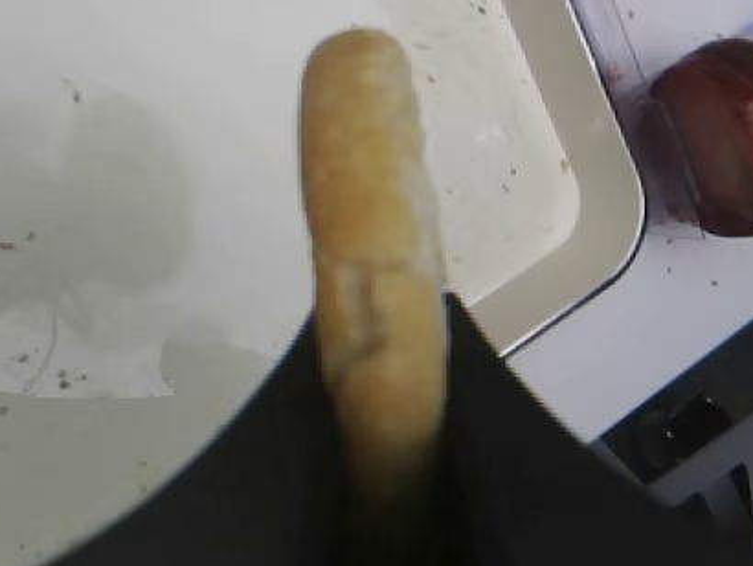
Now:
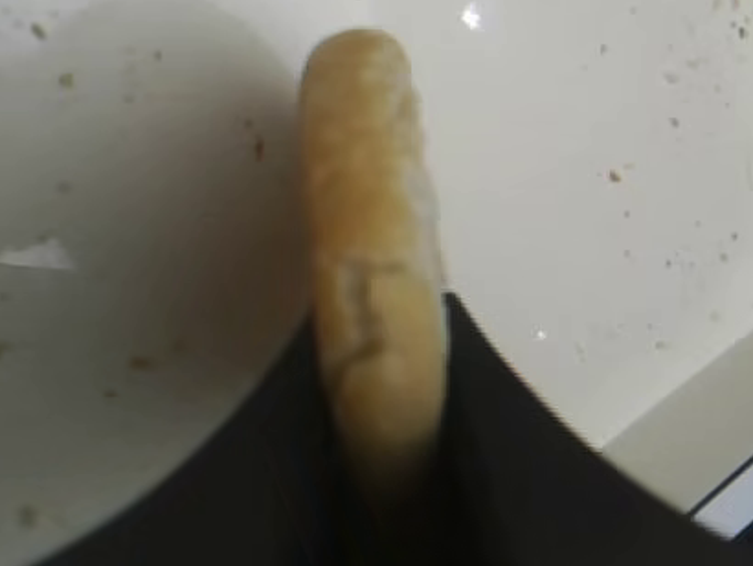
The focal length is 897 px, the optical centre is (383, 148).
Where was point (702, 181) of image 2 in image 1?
[468, 126]
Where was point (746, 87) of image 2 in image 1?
[496, 52]
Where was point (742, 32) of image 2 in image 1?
[482, 10]
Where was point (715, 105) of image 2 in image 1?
[467, 66]
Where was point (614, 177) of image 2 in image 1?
hidden
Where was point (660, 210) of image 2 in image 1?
[431, 149]
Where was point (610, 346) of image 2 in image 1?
hidden
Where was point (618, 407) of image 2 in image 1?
hidden
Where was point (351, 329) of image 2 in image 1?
moved
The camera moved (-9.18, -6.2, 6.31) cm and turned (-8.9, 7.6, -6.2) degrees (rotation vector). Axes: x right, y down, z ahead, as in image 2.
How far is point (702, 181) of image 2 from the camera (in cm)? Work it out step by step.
Same point in image 1: (468, 126)
Lens distortion: small
Without the rotation = (468, 126) rotated by (8.9, -7.6, 6.2) degrees = (359, -12)
Parallax in x = 359 - 702 = -343 px
Pixels from centre = 359 - 383 = -24 px
Depth = (focal length * move right - pixels from centre * move ahead) / parallax = (897 * (-9.18) - (-24) * 6.31) / (-343) = (-8234.46 - (-151.44)) / (-343) = -8083.02 / (-343) = 23.6 cm
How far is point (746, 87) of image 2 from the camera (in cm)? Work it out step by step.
Same point in image 1: (496, 52)
Lens distortion: small
Without the rotation = (496, 52) rotated by (8.9, -7.6, 6.2) degrees = (395, -84)
Parallax in x = 395 - 746 = -351 px
Pixels from centre = 395 - 383 = 12 px
Depth = (focal length * move right - pixels from centre * move ahead) / parallax = (897 * (-9.18) - 12 * 6.31) / (-351) = (-8234.46 - 75.72) / (-351) = -8310.18 / (-351) = 23.7 cm
